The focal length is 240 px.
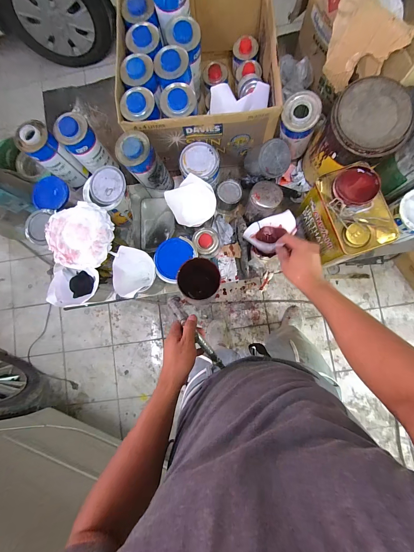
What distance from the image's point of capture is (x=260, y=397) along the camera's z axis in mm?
329

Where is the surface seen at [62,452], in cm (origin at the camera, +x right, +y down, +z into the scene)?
(-75.7, 92.1, 127.5)

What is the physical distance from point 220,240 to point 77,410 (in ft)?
4.76

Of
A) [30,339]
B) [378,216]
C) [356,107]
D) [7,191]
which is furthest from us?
[30,339]

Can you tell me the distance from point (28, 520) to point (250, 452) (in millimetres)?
1598

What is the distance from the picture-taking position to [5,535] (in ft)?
3.61

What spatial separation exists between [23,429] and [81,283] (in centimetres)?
97.3

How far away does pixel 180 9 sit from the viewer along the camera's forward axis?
0.57 meters

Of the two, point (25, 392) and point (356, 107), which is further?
point (25, 392)

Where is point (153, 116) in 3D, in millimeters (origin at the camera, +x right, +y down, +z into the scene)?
(-129, -383, 585)

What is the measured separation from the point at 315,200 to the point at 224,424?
1.467ft

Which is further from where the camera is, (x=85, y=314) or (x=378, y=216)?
(x=85, y=314)

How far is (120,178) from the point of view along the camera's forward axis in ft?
2.05

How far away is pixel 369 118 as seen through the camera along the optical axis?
512 millimetres

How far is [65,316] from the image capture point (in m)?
1.54

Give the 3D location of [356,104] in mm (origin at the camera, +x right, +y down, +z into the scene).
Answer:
(317, -364, 517)

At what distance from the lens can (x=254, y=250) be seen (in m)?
0.62

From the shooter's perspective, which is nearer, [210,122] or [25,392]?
[210,122]

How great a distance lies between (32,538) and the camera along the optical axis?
1.16 m

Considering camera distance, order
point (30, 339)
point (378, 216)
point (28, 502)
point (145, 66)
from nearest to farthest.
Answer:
point (378, 216), point (145, 66), point (28, 502), point (30, 339)

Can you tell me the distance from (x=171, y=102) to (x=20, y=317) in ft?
5.59

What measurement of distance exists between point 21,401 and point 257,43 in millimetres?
1739

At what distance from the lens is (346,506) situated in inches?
7.28
